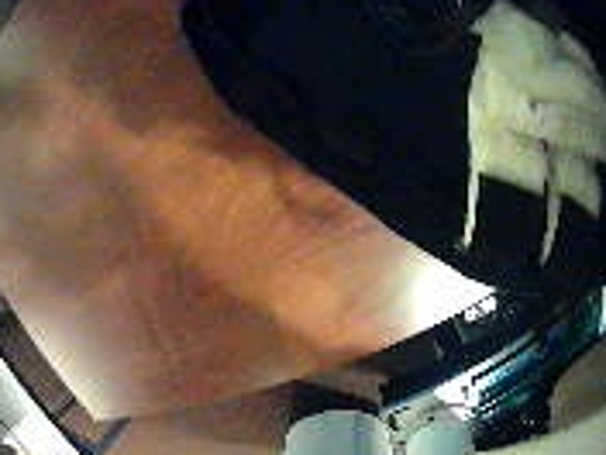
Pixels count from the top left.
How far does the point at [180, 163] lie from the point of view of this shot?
20.4 cm
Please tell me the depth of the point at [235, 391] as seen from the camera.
24.4 cm
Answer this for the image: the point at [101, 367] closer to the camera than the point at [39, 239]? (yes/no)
no
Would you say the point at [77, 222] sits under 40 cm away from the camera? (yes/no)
yes
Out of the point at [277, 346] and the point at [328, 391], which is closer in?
the point at [277, 346]
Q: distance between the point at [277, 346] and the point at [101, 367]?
26.6 cm
